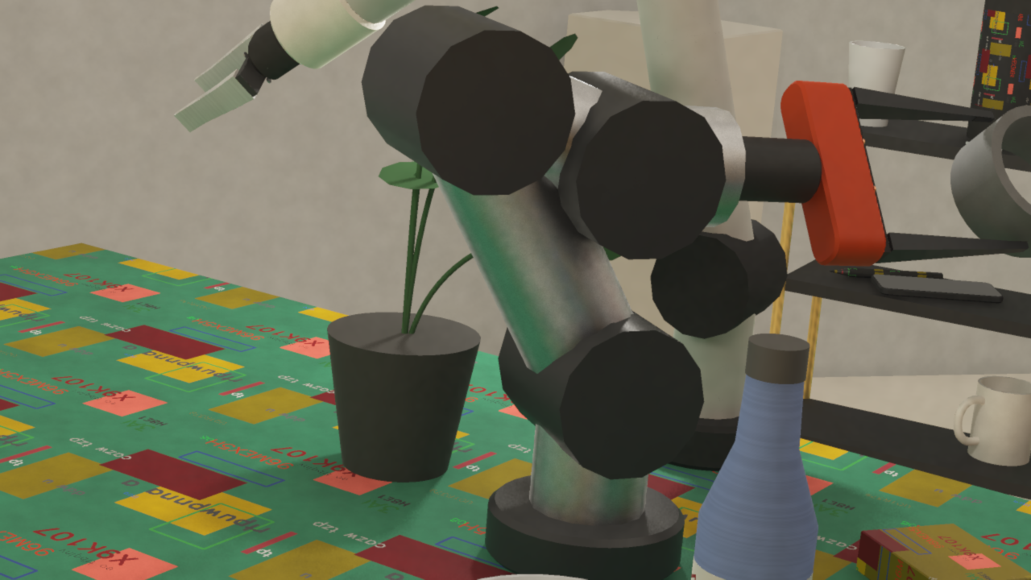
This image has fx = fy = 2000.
Camera-to-surface at x=623, y=370 range? Tell me briefly. Approximately 4.0 feet.
distance camera the surface at x=734, y=419
Tell me briefly. Somewhere near 4.9 feet.
Camera distance of the bottle at x=762, y=477? Tell me briefly. Approximately 3.2 feet.
Find the depth of the surface at x=994, y=503. Tell me briefly. It's roughly 4.8 feet from the lens.
how far apart the bottle at x=762, y=477 and the surface at x=713, y=22
Tell me briefly. That's roughly 1.8 feet.
